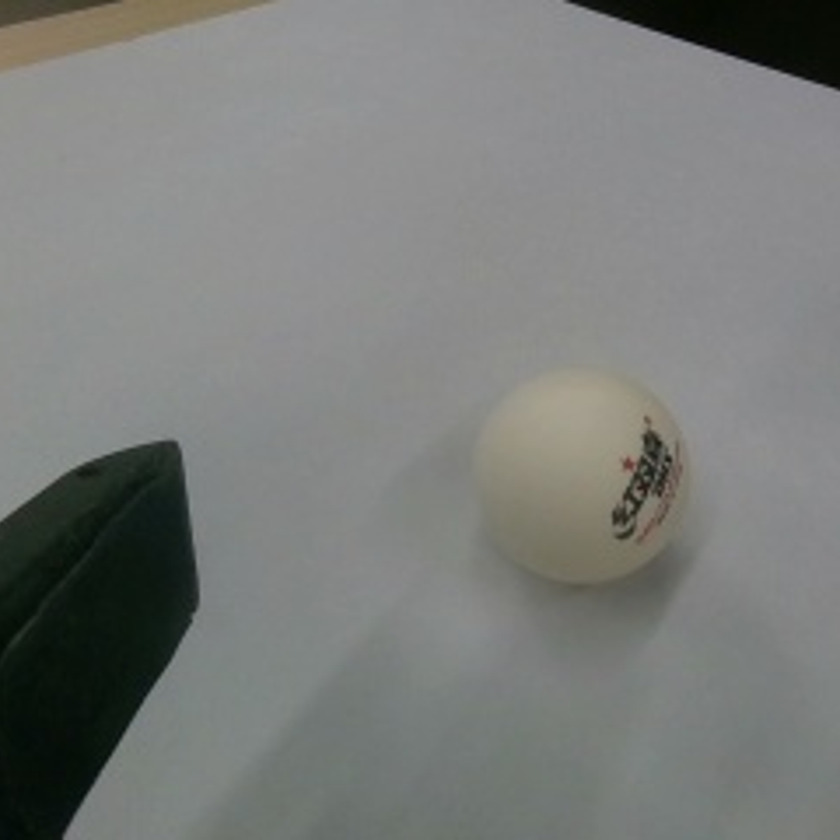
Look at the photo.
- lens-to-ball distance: 12 cm
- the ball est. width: 4 cm
